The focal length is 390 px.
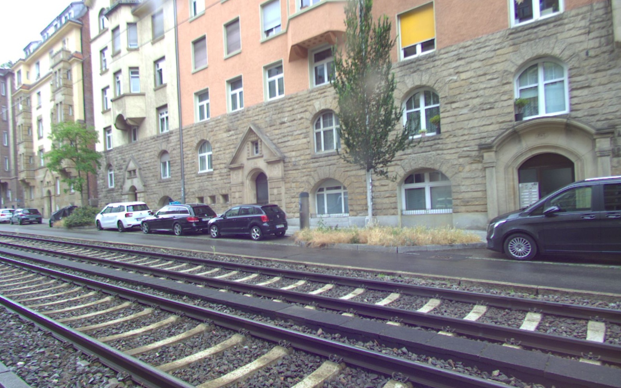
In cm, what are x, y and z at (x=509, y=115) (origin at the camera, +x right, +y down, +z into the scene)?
(688, -266, 1423)

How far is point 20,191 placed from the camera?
47335 mm

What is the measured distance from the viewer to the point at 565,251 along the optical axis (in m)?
9.40

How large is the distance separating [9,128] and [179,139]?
38.1m

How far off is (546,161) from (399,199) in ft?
17.3

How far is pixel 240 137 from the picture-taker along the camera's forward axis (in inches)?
880

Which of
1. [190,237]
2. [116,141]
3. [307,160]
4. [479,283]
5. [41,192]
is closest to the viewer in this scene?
[479,283]

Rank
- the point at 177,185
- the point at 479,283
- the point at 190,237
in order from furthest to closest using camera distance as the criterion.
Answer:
the point at 177,185, the point at 190,237, the point at 479,283

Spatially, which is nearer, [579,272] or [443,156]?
[579,272]

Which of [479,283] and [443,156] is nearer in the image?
[479,283]

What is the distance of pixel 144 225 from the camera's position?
65.3ft

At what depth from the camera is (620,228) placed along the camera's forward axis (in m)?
8.70

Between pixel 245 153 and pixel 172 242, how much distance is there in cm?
798

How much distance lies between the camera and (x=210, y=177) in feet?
78.5

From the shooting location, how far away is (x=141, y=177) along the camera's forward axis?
93.8 ft

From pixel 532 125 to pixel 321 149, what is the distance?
348 inches

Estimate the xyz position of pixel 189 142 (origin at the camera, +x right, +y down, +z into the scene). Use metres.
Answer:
(-7.98, -3.33, 25.18)

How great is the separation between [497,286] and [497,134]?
5221 millimetres

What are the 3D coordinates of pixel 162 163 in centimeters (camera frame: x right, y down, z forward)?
(-1084, -214, 2783)

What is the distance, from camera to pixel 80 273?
865cm

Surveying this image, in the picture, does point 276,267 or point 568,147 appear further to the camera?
point 568,147

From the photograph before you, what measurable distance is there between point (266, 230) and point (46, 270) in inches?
314

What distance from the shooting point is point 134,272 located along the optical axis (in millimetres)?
8873
